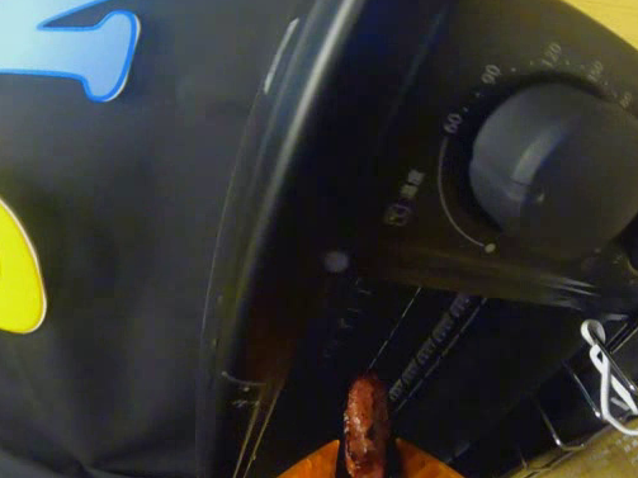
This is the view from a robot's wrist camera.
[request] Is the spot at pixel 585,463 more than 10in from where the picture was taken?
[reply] no
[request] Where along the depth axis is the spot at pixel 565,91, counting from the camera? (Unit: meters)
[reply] 0.056m or so.
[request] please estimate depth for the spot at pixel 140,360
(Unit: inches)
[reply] Looks like 20.9in.
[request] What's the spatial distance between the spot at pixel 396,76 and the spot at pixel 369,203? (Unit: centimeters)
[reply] Straight line: 2.6cm.
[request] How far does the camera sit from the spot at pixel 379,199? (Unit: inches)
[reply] That's 2.9in.
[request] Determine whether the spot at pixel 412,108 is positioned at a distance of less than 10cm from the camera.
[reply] yes
